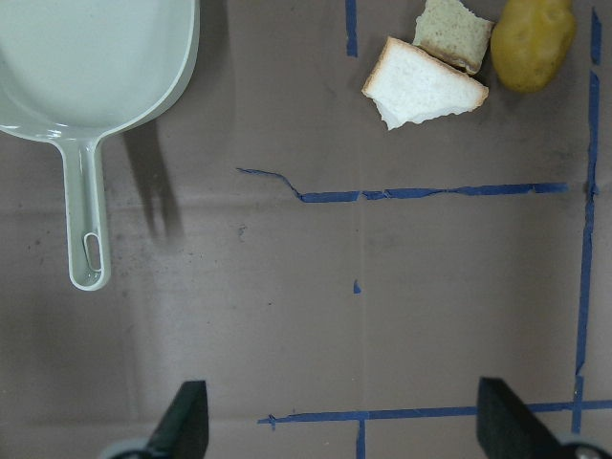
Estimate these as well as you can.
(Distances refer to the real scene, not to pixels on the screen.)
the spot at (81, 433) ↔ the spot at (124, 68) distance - 0.391m
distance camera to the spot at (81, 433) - 0.487m
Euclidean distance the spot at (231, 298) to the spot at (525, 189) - 0.320m
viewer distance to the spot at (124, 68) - 0.429m
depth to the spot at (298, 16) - 0.424m
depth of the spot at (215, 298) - 0.465m
